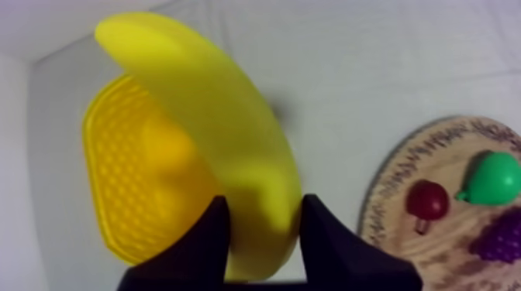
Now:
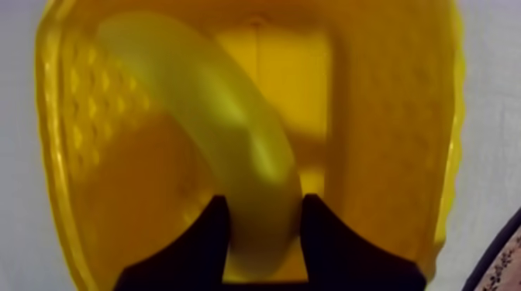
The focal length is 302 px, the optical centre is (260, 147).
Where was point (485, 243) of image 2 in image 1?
[357, 205]
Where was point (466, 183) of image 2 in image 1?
[319, 167]
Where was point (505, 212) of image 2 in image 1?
[365, 180]
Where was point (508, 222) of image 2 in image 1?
[371, 186]
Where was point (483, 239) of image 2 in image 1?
[353, 202]
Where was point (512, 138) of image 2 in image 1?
[348, 130]
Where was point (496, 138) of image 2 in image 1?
[334, 134]
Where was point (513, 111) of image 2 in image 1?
[343, 113]
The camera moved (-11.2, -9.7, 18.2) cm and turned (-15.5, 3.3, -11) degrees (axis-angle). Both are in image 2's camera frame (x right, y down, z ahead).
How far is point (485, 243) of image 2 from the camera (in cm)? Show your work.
Same point in image 1: (357, 205)
Lens distortion: too large to triangulate
Estimated depth ≈ 21.2 cm
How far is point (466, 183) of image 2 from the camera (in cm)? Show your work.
Same point in image 1: (319, 167)
Lens distortion: too large to triangulate
Estimated depth ≈ 20.6 cm
